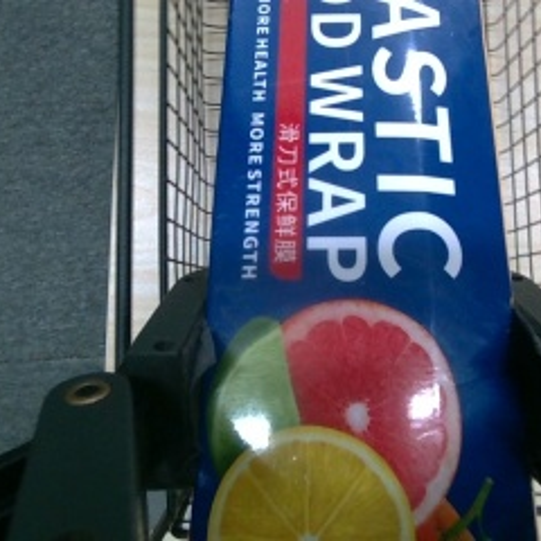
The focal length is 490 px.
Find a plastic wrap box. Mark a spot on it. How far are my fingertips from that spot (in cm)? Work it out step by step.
Where the fingertips would meet: pixel (344, 303), depth: about 11.4 cm
Plastic wrap box: pixel (355, 226), depth: about 8.4 cm
Ahead = object depth - fingertip depth = 8.4 - 11.4 = -3.0 cm
Right of the fingertips: about -0.1 cm
Down from the fingertips: about -1.5 cm
Straight-line distance = sqrt(ahead^2 + right^2 + down^2) = sqrt((-3.0)^2 + (-0.1)^2 + (-1.5)^2) = 3.4 cm
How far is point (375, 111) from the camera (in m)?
0.091
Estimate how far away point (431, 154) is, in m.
0.088
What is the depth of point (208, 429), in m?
0.076
